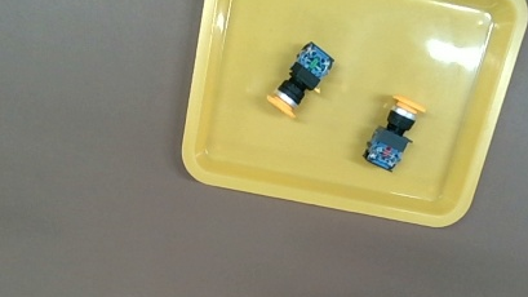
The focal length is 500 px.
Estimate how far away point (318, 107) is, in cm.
56.9
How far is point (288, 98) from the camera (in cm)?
53.7
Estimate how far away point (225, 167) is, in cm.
58.0
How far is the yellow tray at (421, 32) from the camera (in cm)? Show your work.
Physical size ≈ 32.9 cm
Edges: (198, 50), (498, 110)
Apparent size = √((498 − 198)² + (110 − 50)²) = 306 px
Distance from the camera = focal length × physical size / apparent size = 500 × 32.9 / 306 = 53.8 cm
